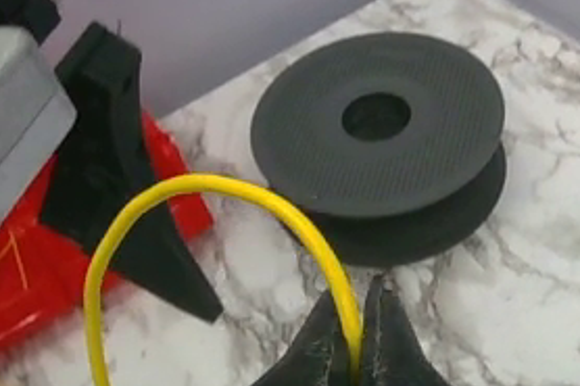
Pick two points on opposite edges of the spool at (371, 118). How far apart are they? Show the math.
Actual size ≈ 20.4 cm
Endpoints: (309, 54), (476, 227)
Size in the image = √((476 − 309)² + (227 − 54)²) = 240 px
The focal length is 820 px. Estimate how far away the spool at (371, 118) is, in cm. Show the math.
Distance = focal length × actual size ÷ size in the image = 820 × 20.4 ÷ 240 = 69.7 cm
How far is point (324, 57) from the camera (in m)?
0.69
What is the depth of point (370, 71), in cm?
67.5
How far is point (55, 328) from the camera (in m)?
0.63
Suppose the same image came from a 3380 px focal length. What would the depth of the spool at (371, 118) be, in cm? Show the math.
Distance = focal length × actual size ÷ size in the image = 3380 × 20.4 ÷ 240 = 287.3 cm
